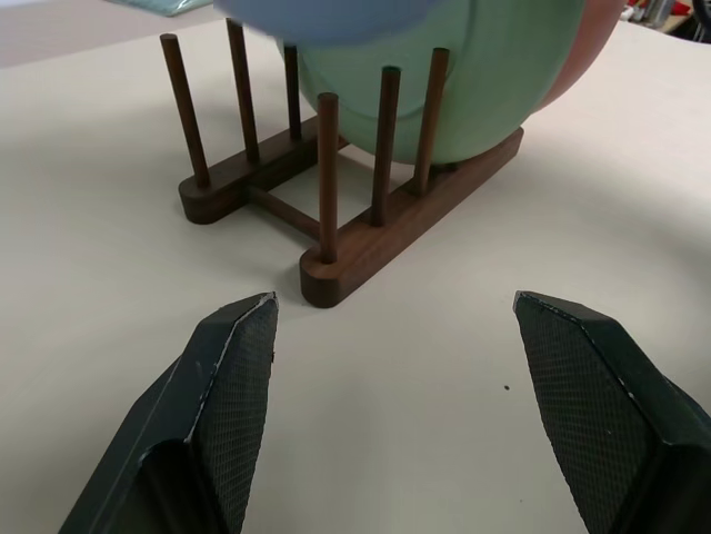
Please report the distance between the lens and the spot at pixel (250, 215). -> 0.261 meters
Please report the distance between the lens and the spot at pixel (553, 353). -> 0.086 meters
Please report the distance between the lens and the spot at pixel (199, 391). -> 0.063 meters
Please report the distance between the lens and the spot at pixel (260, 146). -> 0.290 meters
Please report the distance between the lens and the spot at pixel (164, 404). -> 0.062 meters
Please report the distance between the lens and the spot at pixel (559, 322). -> 0.083 meters
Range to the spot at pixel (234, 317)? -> 0.080 meters
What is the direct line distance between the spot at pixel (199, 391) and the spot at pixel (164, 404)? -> 0.005 meters
